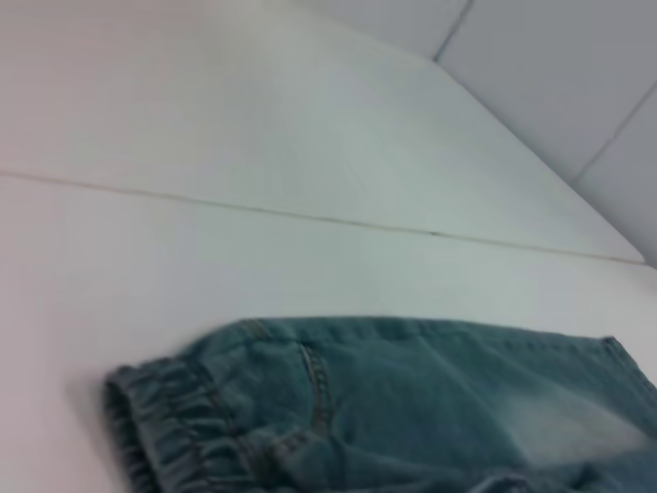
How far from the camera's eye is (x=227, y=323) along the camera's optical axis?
355 mm

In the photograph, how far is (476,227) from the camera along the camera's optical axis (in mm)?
669

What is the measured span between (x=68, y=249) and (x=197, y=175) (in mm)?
144

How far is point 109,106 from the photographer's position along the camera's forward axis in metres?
0.480

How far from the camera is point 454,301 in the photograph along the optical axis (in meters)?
0.514

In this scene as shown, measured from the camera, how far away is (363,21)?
110.6cm

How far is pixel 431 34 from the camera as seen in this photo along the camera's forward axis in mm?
1190

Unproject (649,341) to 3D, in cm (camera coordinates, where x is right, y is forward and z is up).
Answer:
(34.3, 66.1, -9.6)

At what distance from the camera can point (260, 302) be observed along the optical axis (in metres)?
0.385

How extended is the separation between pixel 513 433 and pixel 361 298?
0.133 m

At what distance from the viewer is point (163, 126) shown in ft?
1.631

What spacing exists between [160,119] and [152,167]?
0.078 metres

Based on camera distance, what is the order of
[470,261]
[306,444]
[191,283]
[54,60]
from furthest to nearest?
1. [470,261]
2. [54,60]
3. [191,283]
4. [306,444]

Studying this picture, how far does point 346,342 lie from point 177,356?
0.393 feet

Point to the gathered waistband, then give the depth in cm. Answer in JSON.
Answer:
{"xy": [165, 432], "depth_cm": 26.2}

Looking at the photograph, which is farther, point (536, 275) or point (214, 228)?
point (536, 275)

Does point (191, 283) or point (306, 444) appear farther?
point (191, 283)

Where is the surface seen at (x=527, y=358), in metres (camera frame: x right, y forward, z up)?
(0.162, 0.498, -0.087)
